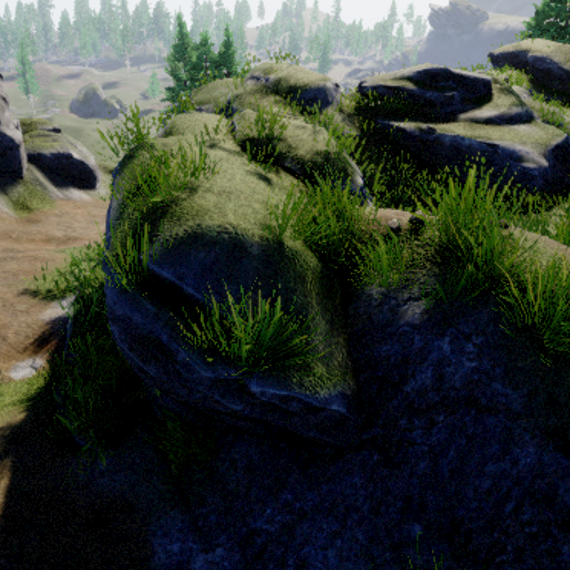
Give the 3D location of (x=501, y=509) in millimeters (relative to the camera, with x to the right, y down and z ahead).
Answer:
(1787, 1845, 4791)

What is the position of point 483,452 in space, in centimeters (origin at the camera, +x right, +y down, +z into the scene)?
(171, 144, 492)

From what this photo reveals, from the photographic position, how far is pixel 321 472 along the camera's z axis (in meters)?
5.77

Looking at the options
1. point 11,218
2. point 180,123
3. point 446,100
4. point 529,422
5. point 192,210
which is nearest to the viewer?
point 529,422

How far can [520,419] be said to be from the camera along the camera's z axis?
4817 millimetres

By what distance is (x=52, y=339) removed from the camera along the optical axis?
30.3 feet

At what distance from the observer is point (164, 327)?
5153 millimetres

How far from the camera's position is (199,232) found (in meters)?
5.42

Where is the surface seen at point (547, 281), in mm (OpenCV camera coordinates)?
(2299, -84, 4762)

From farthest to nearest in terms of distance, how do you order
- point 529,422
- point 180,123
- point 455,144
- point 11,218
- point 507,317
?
point 11,218, point 455,144, point 180,123, point 507,317, point 529,422

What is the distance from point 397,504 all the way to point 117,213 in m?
4.63

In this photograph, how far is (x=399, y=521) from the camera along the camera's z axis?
17.1 ft

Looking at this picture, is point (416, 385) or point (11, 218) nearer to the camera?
point (416, 385)

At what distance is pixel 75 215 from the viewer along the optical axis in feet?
66.7

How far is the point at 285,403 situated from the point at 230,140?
236 inches

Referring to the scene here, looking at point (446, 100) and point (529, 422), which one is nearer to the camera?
point (529, 422)

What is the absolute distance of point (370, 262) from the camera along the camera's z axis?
6.18 meters

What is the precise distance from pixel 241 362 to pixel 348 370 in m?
1.25

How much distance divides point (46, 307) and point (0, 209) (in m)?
10.4

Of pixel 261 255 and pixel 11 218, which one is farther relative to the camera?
pixel 11 218

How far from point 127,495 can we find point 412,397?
3.49 meters

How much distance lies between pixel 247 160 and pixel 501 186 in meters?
6.91

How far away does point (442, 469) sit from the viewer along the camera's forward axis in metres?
5.12
